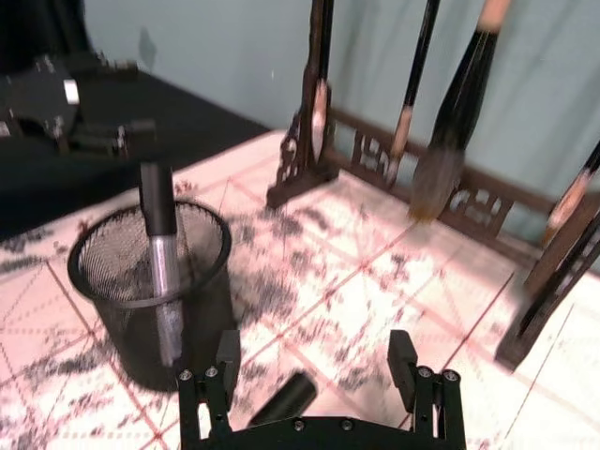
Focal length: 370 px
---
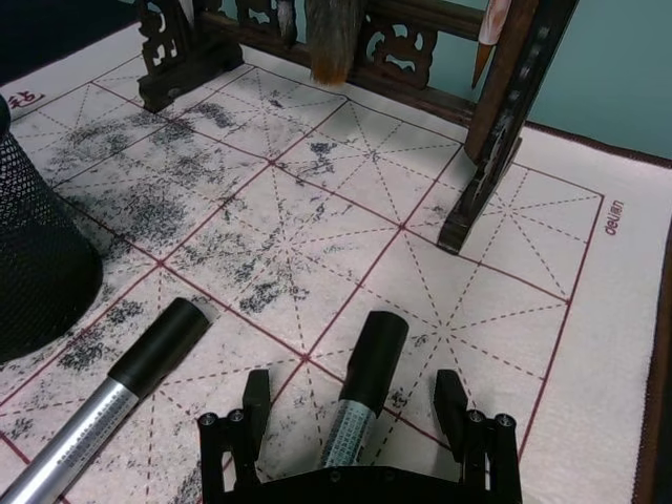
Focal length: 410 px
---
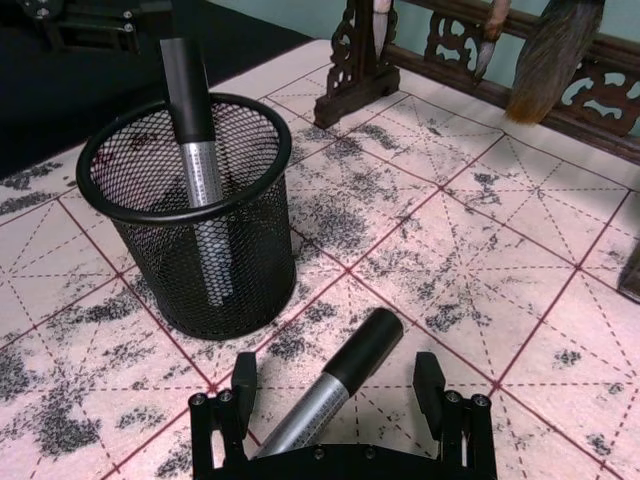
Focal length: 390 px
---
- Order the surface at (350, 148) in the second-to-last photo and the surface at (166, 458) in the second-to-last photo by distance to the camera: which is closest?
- the surface at (166, 458) in the second-to-last photo
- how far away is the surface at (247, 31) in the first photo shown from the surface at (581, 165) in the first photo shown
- approx. 0.424 metres
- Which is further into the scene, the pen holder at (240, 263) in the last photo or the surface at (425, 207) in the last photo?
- the surface at (425, 207) in the last photo
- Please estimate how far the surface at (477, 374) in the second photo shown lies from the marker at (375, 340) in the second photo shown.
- approx. 0.053 metres
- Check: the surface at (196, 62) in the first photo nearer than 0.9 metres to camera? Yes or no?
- yes
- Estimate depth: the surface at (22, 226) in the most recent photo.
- approx. 0.264 metres
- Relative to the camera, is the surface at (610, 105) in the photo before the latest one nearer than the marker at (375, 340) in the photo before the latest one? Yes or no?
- no
